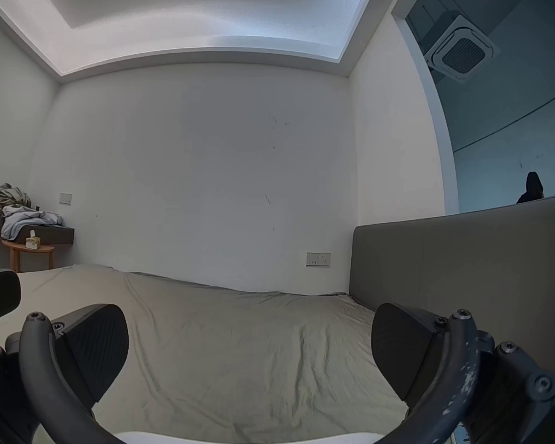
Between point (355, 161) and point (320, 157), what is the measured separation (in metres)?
0.30

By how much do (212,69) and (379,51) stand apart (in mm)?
1392

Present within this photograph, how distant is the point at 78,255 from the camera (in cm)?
128.8

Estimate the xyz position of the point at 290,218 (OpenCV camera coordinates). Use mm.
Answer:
(93, -27, 1526)

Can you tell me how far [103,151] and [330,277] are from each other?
2114mm

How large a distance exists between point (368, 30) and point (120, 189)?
2288mm

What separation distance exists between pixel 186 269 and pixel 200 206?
462 millimetres

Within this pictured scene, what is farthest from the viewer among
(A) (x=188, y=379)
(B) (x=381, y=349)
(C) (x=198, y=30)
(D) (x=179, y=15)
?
(C) (x=198, y=30)

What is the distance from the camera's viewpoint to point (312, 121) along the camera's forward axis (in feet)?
5.22

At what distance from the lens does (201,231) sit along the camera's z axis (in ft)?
4.75

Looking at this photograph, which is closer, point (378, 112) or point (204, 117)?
point (378, 112)

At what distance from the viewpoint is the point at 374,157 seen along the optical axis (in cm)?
134.6

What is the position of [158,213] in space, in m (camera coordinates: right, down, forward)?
(-0.862, -0.049, 1.413)

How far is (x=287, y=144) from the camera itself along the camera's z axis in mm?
1555

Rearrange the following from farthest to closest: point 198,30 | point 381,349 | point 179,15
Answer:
1. point 198,30
2. point 179,15
3. point 381,349

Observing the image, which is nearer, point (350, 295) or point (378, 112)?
point (378, 112)

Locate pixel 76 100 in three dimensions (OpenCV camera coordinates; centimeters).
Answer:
(-207.5, -123.1, 131.5)

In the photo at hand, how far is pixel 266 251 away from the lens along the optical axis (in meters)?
1.49

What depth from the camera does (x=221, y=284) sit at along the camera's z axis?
56.93 inches

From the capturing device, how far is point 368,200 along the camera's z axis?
1428 millimetres

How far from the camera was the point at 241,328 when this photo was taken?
841 mm

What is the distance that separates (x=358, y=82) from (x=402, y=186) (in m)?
1.05

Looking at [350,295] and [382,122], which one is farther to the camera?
[350,295]
